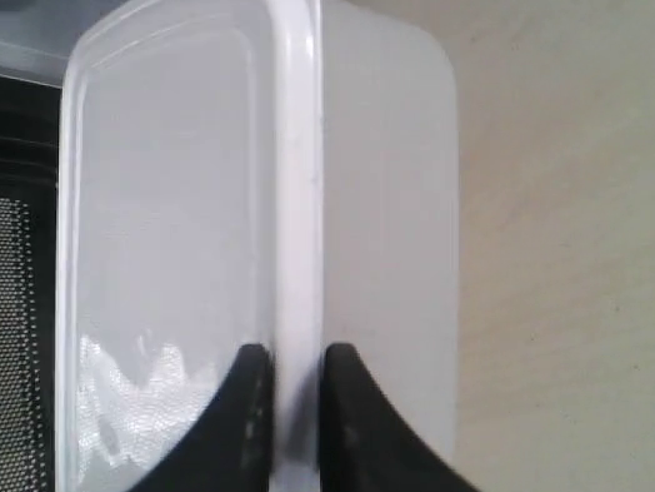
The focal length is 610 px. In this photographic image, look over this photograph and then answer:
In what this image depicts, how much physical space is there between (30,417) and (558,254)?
0.24 metres

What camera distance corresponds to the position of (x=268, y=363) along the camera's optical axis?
10.7 centimetres

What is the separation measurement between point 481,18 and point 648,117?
0.07 m

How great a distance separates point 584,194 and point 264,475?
0.14m

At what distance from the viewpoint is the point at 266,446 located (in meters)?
0.10

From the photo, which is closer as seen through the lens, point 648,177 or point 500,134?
point 648,177

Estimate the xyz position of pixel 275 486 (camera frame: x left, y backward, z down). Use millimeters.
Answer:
(10, -116, 45)

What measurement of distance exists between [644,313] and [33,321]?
0.26m

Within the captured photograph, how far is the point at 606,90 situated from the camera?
18.9 cm

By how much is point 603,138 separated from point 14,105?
0.911 feet

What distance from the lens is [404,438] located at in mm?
85

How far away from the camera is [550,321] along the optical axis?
0.654 ft

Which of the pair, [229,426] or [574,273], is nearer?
[229,426]

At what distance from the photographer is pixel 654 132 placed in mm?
179

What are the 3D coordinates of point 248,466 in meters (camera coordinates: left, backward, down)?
(0.010, -0.079, 0.028)

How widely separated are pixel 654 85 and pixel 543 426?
0.11m

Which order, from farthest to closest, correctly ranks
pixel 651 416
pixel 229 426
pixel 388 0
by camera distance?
pixel 388 0 → pixel 651 416 → pixel 229 426

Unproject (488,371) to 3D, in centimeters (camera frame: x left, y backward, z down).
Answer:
(-5.4, -21.5, 4.2)

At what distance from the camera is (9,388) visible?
0.924 ft

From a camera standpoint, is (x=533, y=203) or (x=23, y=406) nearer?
(x=533, y=203)

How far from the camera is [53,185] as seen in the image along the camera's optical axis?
1.062ft

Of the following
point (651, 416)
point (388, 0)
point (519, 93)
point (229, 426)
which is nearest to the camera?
point (229, 426)

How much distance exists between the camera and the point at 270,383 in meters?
0.10
